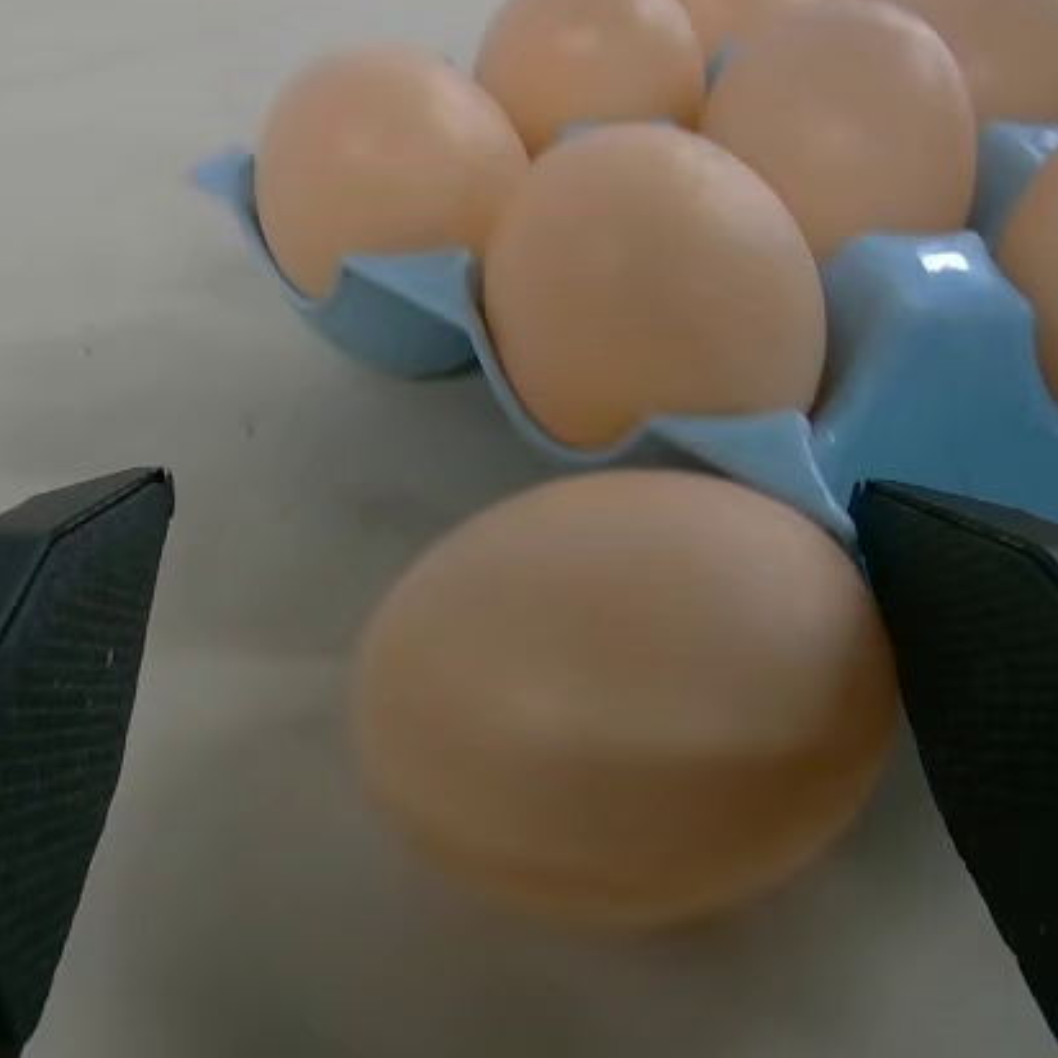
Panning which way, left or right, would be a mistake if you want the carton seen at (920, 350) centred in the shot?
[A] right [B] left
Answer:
B
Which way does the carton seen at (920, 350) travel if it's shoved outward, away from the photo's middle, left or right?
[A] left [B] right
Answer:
B
